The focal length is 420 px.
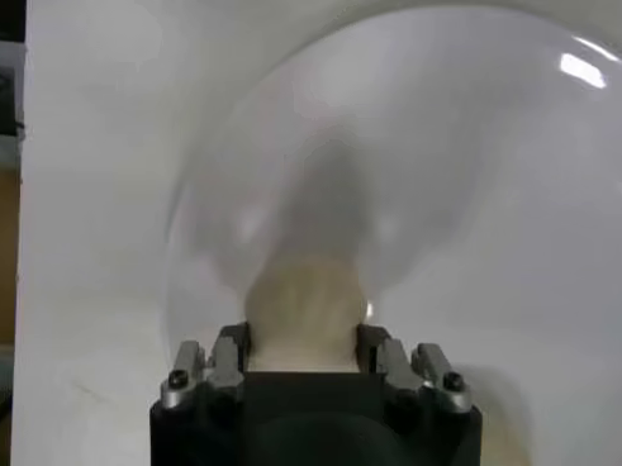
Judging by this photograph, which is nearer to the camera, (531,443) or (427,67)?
(427,67)

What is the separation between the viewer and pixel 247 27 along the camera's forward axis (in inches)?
9.55

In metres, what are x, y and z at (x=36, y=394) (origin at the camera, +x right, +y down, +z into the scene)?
(-0.175, 0.103, 0.250)

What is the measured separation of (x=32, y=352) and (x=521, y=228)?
31.0 centimetres

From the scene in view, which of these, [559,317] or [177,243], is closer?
[177,243]

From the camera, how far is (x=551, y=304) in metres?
0.257

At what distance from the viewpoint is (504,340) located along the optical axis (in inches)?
10.15

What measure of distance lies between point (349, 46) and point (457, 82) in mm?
66

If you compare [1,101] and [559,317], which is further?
[1,101]

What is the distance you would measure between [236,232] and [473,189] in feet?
0.460

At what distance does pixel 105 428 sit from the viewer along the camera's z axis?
0.253m

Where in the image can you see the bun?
(305,304)

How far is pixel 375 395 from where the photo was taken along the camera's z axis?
15.3cm

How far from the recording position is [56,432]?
25.1cm

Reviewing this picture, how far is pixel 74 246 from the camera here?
0.246 meters

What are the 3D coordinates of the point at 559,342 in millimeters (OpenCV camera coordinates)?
(149, 66, 259)

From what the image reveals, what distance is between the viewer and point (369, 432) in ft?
0.430

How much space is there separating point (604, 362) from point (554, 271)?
64 millimetres
